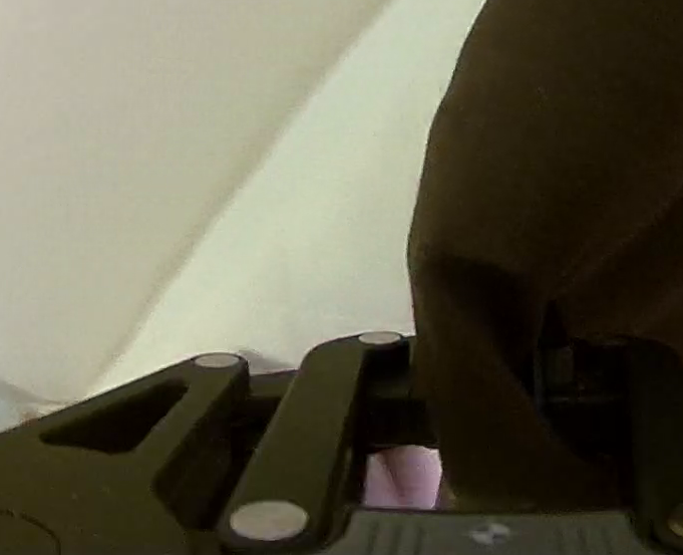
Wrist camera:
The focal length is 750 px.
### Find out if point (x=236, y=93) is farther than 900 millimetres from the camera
no

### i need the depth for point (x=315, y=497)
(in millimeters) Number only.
72

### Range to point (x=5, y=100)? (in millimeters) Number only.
732

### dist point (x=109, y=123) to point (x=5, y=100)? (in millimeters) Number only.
124

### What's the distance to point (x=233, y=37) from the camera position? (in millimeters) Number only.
675

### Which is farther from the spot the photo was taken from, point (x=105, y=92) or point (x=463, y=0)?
point (x=105, y=92)

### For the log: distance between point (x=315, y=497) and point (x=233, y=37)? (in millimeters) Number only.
659

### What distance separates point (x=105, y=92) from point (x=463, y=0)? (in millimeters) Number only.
401

